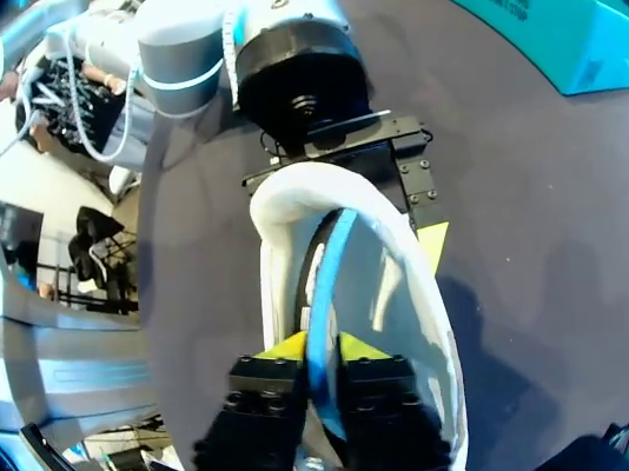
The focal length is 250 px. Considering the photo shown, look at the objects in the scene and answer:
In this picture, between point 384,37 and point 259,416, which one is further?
point 384,37

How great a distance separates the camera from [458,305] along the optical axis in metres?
0.153

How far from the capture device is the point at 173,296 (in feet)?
0.911

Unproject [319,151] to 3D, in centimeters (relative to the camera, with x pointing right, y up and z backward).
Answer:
(0.3, 5.3, -14.9)

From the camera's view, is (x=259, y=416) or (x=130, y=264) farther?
(x=130, y=264)

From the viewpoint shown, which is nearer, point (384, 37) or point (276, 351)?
point (276, 351)

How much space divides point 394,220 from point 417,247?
0.051 feet

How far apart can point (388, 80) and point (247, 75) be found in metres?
0.189

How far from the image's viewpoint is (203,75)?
0.696ft

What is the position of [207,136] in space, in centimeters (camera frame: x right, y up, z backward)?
(-15.7, 14.7, -32.1)

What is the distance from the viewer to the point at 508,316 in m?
0.133

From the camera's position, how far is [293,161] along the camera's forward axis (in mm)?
163

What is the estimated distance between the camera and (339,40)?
0.302 feet

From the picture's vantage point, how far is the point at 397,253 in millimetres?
100

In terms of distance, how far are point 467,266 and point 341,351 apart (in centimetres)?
12.1

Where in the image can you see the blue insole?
(326, 261)

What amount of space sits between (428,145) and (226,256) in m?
0.223

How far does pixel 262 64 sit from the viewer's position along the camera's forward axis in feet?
0.293
